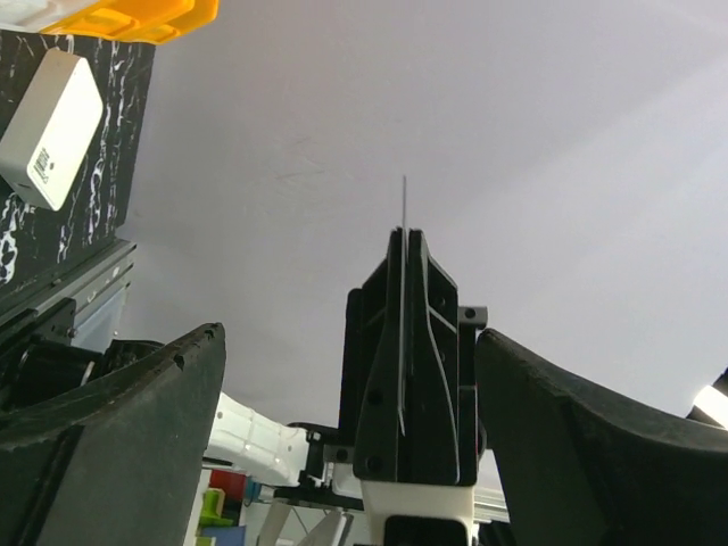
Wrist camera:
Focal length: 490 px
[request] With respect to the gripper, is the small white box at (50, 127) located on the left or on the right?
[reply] Left
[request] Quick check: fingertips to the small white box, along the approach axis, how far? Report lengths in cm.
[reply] About 21.2 centimetres
